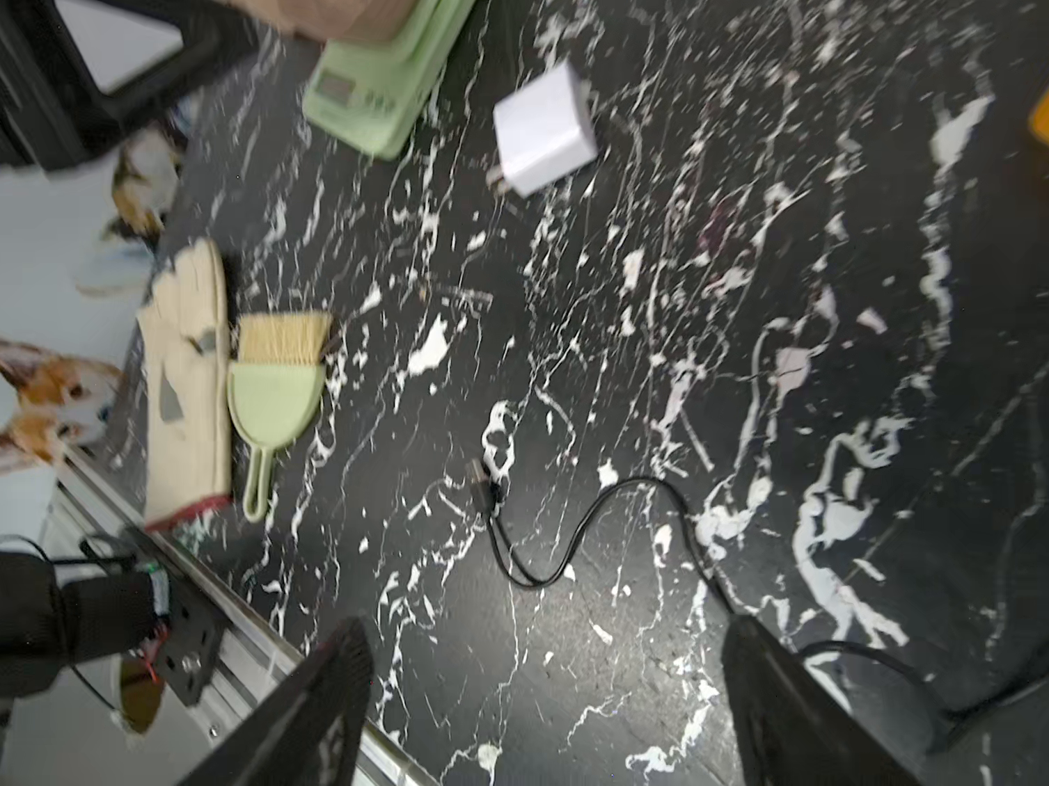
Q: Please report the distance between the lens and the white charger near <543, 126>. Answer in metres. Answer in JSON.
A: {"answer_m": 0.269}
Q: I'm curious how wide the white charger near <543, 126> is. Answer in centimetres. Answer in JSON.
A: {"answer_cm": 5.7}
